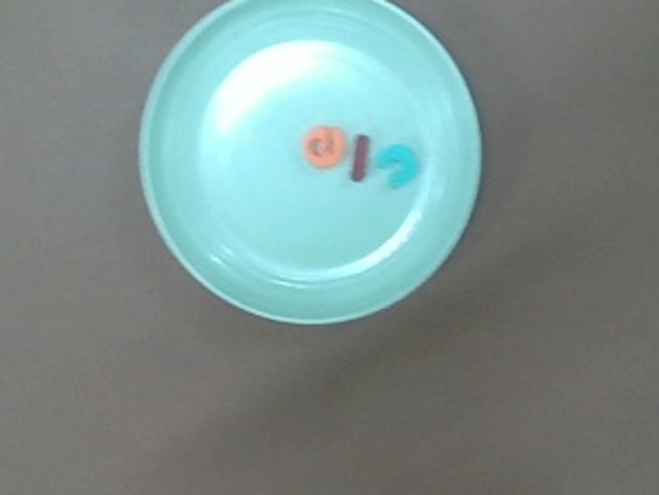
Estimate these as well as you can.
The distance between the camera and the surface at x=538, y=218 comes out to 54.1 cm.
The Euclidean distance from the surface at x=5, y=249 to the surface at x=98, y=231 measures 6.1 cm.
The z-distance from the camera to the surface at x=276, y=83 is 51.9 cm.
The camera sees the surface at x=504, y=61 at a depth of 52.4 cm.
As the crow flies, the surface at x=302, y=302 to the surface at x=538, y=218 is 15.6 cm.
